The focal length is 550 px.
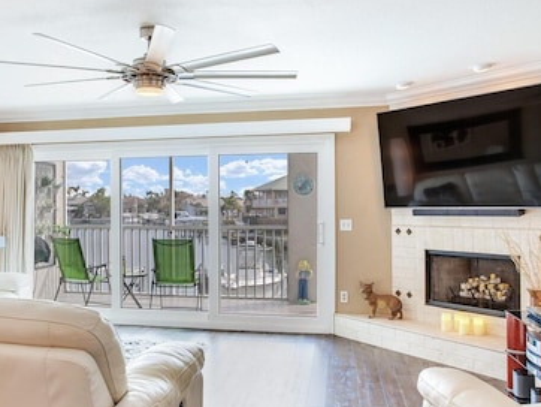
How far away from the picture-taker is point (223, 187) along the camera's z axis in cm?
570

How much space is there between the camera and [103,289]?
234 inches

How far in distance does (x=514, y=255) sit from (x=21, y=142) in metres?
4.93

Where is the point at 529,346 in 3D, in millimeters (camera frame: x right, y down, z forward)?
(1477, 825, 3348)

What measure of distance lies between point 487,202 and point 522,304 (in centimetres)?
84

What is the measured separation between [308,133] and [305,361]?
2174 millimetres

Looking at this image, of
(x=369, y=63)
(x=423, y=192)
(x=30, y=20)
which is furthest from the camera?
(x=423, y=192)

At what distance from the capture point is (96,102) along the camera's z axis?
546 cm

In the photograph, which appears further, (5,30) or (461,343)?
(461,343)

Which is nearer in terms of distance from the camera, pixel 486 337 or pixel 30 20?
pixel 30 20

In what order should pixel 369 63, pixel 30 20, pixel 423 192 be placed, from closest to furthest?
pixel 30 20, pixel 369 63, pixel 423 192

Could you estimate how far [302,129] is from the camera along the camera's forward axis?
5333 millimetres

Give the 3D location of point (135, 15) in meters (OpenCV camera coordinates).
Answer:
(-0.75, -1.03, 2.96)

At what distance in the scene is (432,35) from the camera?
3.57 m

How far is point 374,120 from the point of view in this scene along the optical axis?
5408mm

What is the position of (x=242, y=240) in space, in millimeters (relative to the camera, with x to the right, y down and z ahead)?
(-302, 385, 5728)

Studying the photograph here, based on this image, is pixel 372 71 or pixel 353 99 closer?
pixel 372 71

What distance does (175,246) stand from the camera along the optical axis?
221 inches

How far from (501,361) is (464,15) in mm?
2511

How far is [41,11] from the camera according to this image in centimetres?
282

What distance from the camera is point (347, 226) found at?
5459 millimetres

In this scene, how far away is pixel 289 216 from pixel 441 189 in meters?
1.50

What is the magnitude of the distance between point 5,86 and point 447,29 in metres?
3.53
